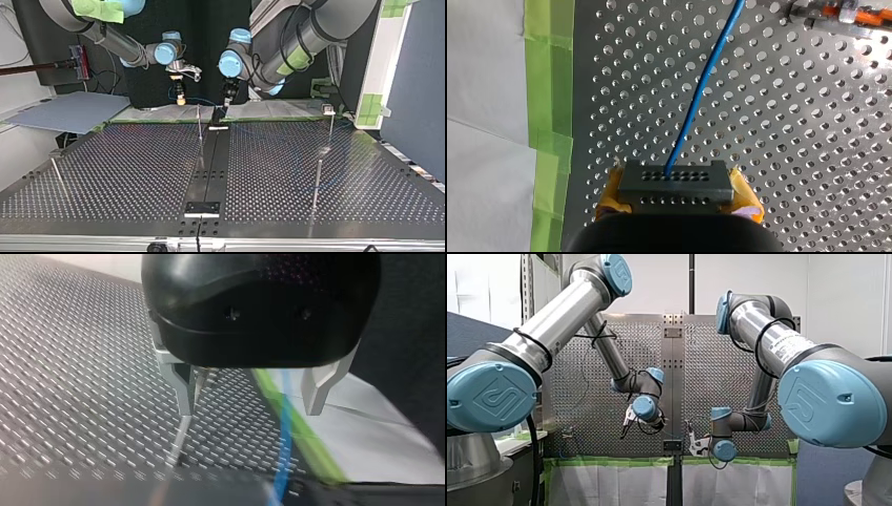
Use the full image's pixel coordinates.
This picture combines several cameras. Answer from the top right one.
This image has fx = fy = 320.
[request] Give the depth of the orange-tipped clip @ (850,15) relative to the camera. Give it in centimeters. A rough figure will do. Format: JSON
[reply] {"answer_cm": 11}
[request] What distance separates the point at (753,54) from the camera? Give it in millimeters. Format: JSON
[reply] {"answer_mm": 278}
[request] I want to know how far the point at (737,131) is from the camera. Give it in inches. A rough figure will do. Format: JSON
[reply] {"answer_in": 12}
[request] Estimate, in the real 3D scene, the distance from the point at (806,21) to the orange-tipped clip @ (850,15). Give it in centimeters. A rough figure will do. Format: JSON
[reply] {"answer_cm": 16}
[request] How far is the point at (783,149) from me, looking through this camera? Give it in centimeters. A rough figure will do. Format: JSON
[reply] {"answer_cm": 31}
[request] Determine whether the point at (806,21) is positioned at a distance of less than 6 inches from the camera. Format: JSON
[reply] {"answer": false}
